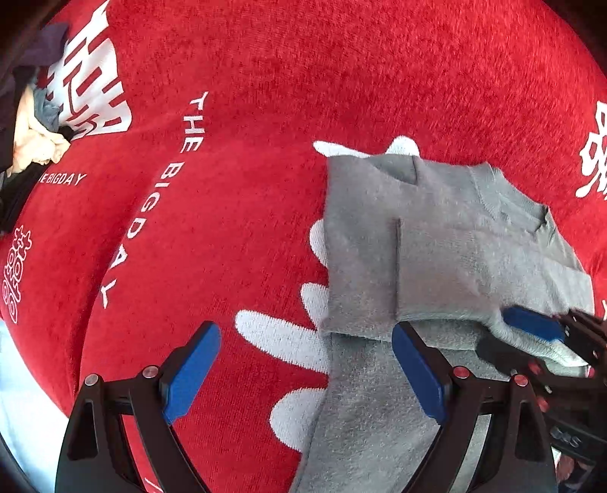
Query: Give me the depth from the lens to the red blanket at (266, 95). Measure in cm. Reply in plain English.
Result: The depth of the red blanket at (266, 95) is 20.1 centimeters.
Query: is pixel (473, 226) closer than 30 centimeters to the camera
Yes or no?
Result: yes
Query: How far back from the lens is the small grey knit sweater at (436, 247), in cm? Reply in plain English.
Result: The camera sees the small grey knit sweater at (436, 247) at a depth of 14.7 centimeters.
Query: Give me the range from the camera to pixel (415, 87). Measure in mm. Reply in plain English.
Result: The distance between the lens and pixel (415, 87) is 161 millimeters.
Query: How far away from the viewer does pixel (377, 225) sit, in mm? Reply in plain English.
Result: Pixel (377, 225) sits 155 millimeters from the camera.
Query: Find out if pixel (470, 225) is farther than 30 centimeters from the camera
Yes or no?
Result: no
